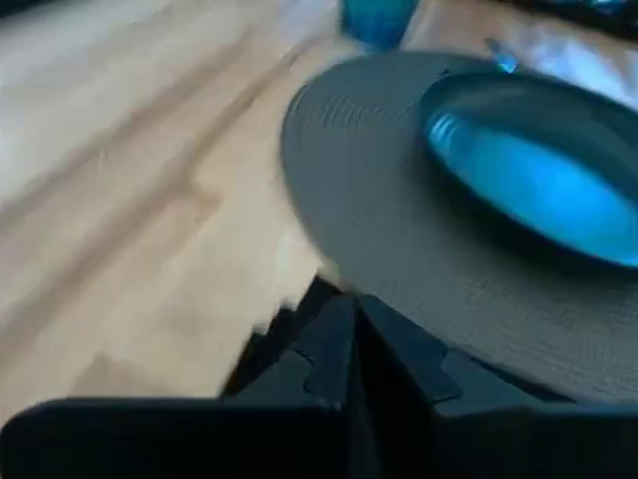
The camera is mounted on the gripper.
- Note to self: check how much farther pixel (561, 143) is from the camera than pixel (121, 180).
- Looks like 9.6 centimetres.
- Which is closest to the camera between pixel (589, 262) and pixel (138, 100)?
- Pixel (589, 262), it seems.
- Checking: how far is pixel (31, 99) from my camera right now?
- I'd estimate 23.3 centimetres.
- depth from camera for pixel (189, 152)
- About 22.9 centimetres from the camera.
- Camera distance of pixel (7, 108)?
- I'd estimate 22.4 centimetres.
